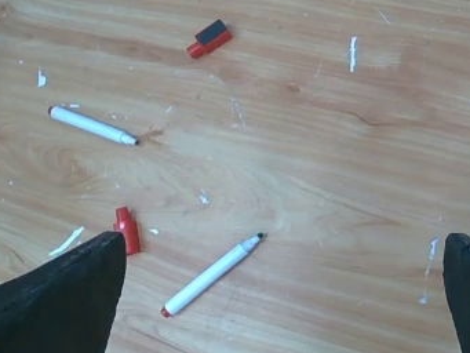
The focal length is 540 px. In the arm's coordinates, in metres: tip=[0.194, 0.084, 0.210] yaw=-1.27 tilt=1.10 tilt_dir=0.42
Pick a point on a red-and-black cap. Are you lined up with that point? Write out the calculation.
Red-and-black cap: at (210, 39)
Going straight down, the gripper lands at: (349, 272)
Gap right in the picture ≈ -0.097 m
Gap up in the picture ≈ 0.166 m
Picture right, in the arm's axes = (cos(yaw), sin(yaw)) = (cos(-1.27), sin(-1.27)) = (0.296, -0.955)
Picture up, in the arm's axes = (-sin(yaw), cos(yaw)) = (0.955, 0.296)
Move = gap right × picture right + gap up × picture up = -0.097 × (0.296, -0.955) + 0.166 × (0.955, 0.296) = (0.130, 0.142) m
Goal = tip + move = (0.194, 0.084) + (0.130, 0.142) = (0.324, 0.226) m
Distance to move = √(0.130² + 0.142²) = 0.193 m
Lined up (within 0.02 m)? 0.193 ≥ 0.02, so no
